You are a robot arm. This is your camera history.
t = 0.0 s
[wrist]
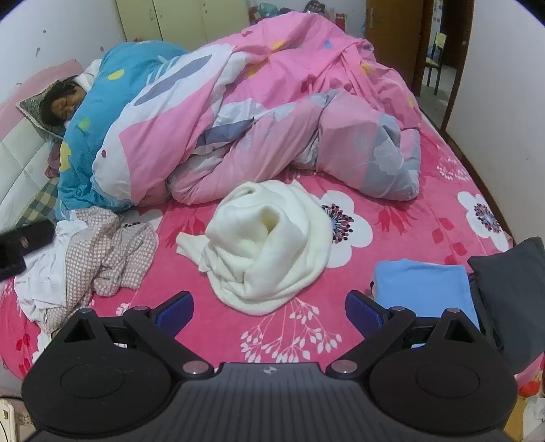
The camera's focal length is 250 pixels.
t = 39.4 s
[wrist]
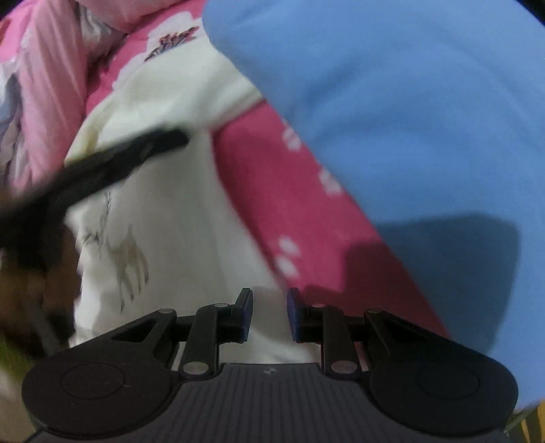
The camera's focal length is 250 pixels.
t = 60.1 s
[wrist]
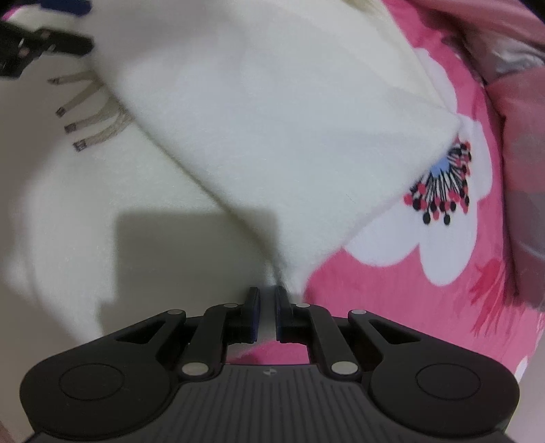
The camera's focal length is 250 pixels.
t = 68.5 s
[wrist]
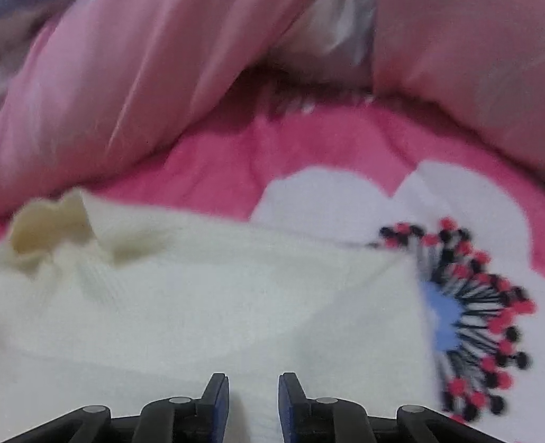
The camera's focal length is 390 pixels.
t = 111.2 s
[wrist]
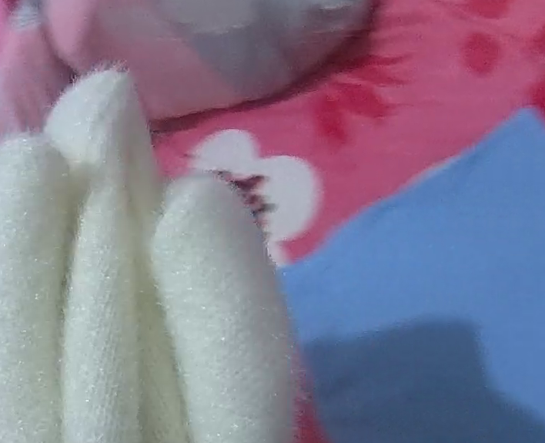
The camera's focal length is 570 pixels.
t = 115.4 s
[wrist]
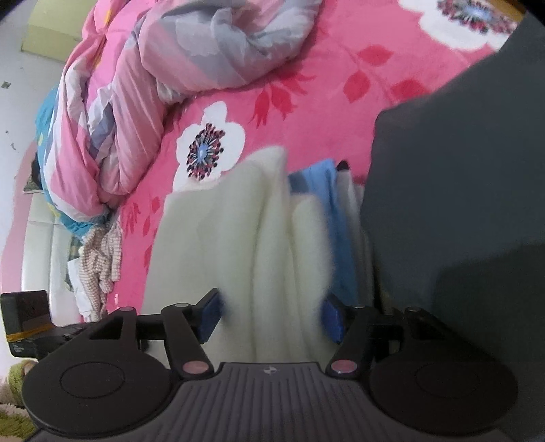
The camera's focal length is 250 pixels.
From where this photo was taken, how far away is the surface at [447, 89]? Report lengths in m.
0.117 meters
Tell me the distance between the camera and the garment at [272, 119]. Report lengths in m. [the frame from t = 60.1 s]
0.161 meters
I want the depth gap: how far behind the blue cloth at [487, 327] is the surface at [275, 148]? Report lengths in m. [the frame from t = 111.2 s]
0.340 meters
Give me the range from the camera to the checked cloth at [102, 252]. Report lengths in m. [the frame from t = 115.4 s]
0.818 meters
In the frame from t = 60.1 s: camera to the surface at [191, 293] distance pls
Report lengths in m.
0.143 meters
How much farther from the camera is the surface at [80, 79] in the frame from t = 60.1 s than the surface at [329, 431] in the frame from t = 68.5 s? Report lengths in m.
0.049 meters
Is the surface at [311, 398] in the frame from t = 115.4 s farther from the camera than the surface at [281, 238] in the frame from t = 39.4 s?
no
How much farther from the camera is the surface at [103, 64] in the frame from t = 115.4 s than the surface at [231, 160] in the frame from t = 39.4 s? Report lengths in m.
0.296 meters
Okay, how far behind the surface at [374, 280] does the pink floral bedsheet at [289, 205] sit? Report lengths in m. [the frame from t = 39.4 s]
0.025 meters
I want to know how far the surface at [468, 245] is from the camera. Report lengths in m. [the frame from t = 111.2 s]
0.313 meters
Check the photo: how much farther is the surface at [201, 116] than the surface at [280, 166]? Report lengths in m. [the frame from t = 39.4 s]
0.028 meters
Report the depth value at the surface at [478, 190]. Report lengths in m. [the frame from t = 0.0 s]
0.703 meters
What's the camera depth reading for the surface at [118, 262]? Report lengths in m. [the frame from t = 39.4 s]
0.245 meters
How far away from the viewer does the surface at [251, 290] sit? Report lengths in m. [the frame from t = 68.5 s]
0.219 meters
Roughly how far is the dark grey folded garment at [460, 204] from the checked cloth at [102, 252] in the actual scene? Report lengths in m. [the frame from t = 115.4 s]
1.029 meters
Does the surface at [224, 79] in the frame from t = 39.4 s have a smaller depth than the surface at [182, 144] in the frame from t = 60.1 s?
no
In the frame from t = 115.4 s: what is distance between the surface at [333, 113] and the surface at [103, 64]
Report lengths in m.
0.688 meters
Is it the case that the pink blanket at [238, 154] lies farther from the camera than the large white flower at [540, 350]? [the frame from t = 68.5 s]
yes
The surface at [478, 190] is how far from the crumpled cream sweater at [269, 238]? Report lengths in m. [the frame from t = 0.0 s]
0.833 meters
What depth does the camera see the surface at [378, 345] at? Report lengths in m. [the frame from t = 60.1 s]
0.068 meters
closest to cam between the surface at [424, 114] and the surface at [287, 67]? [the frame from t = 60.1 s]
the surface at [287, 67]
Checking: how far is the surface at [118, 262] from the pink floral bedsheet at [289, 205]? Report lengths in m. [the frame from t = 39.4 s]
0.203 meters
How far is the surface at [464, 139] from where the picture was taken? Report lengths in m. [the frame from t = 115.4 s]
0.100 meters
